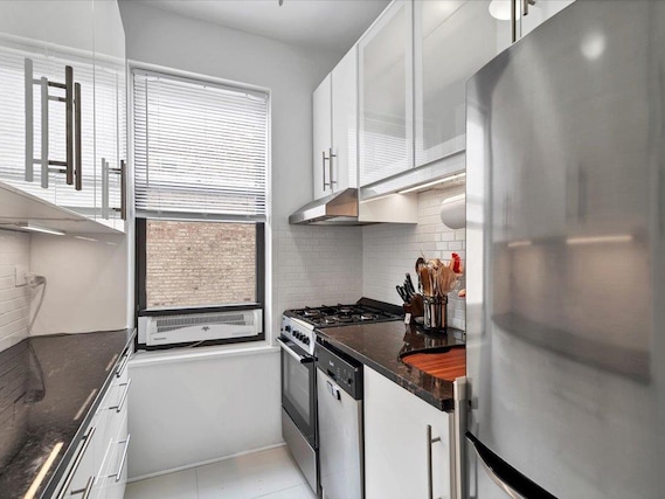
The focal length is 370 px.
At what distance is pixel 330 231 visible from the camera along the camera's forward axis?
2905 millimetres

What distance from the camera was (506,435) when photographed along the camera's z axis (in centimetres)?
79

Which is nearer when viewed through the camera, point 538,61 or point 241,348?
point 538,61

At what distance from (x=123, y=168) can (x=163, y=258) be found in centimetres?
88

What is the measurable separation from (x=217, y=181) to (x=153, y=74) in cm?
81

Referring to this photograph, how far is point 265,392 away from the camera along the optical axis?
8.70 ft

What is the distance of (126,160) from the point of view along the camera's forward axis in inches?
95.0

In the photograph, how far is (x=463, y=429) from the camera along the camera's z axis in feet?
3.25

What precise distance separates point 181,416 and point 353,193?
1839 millimetres

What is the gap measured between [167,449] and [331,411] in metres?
1.28

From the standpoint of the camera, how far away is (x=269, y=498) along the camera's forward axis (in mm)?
2126

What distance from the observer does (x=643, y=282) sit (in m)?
0.54

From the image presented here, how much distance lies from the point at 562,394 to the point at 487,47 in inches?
44.7

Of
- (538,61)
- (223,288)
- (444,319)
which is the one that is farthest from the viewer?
(223,288)

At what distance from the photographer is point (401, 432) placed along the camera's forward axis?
1.30 metres

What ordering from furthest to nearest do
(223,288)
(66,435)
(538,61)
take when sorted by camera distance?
1. (223,288)
2. (66,435)
3. (538,61)

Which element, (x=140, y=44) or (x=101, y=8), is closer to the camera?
(x=101, y=8)

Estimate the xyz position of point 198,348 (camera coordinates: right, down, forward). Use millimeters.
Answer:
(-946, 700, 2607)

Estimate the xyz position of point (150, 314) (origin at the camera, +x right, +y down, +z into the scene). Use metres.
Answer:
(-1.24, 0.45, 2.53)

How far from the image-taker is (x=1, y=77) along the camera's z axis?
2.44ft

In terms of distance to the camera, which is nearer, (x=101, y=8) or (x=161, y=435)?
(x=101, y=8)

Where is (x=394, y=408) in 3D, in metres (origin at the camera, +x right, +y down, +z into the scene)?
(0.23, 0.58, 1.34)

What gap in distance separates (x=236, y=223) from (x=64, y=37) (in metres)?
1.74
